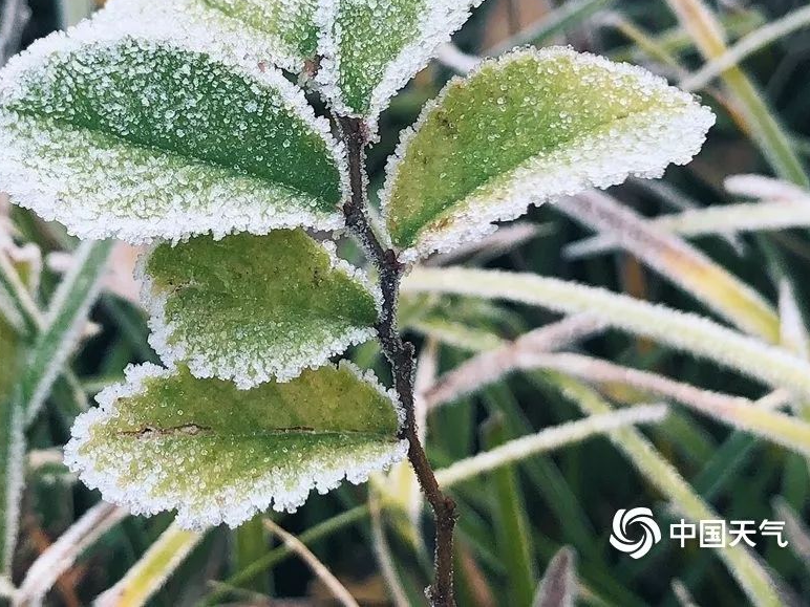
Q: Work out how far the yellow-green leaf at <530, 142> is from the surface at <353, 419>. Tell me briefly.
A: Looks like 2.5 centimeters.
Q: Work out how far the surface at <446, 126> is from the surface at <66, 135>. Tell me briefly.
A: Looks like 2.7 centimeters.
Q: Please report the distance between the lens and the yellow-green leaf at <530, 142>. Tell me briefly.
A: The yellow-green leaf at <530, 142> sits about 10.2 centimeters away.
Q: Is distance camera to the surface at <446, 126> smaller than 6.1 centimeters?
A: No
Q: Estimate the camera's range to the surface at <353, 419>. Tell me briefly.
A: I'd estimate 10.8 centimeters.
